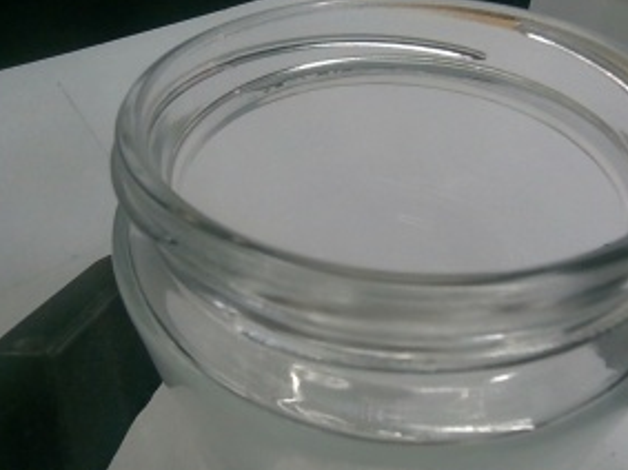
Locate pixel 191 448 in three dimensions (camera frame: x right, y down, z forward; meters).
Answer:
(-0.045, 0.080, 0.183)

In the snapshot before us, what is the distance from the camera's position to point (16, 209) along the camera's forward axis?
286 mm

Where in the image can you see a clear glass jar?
(413,247)

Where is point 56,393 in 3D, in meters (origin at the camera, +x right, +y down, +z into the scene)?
(-0.033, 0.020, 0.063)

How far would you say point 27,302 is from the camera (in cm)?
23.7

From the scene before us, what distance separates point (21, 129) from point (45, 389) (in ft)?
1.123

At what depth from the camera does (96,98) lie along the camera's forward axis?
1.213ft

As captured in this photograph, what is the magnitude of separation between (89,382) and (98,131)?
308 millimetres

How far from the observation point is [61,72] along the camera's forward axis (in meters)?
0.401

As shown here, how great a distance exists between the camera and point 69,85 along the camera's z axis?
15.17 inches

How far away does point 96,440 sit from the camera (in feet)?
0.233

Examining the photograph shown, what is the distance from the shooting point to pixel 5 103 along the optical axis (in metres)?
0.371

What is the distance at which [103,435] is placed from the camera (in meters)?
0.073
